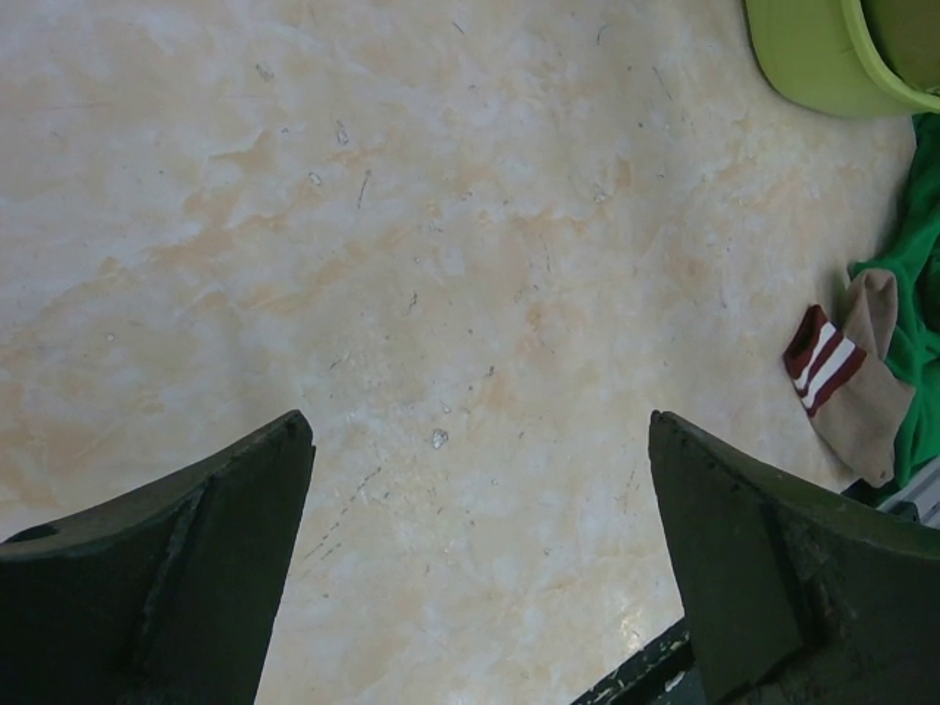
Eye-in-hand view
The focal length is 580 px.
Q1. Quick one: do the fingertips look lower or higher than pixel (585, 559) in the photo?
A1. Higher

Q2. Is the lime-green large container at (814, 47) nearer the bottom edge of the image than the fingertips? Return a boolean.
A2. False

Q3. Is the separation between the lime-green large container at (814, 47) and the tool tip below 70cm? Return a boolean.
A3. True

